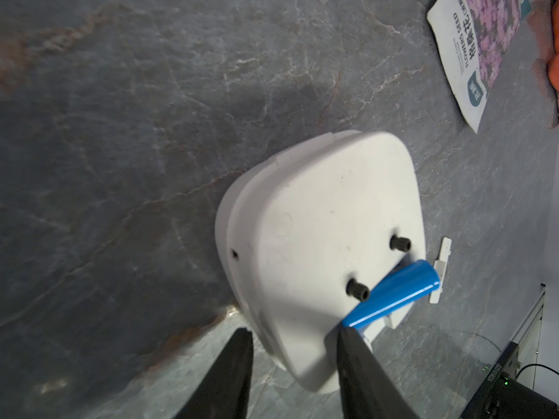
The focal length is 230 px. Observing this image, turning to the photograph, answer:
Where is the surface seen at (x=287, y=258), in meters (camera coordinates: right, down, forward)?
(0.003, 0.015, 0.076)

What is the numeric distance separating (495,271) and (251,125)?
0.37 metres

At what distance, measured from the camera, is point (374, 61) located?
13.7 cm

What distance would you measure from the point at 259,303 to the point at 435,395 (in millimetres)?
280

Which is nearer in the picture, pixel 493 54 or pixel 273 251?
pixel 273 251

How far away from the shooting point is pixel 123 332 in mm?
89

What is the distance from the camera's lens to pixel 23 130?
0.230 feet

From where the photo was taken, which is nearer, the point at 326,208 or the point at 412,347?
the point at 326,208

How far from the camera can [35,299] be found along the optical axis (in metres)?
0.08

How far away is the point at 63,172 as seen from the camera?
0.247ft

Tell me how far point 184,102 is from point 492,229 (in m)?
0.35

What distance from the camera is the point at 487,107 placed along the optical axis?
0.23 meters

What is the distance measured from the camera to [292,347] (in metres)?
0.08

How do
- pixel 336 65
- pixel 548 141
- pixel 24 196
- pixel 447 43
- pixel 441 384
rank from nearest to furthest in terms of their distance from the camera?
pixel 24 196, pixel 336 65, pixel 447 43, pixel 441 384, pixel 548 141

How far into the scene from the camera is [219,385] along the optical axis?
0.07 meters

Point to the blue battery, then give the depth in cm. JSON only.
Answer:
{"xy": [389, 293], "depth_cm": 9.7}

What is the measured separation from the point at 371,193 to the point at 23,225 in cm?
11.3

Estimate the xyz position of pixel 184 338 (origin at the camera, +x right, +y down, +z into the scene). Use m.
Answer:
(-0.039, 0.050, 0.100)
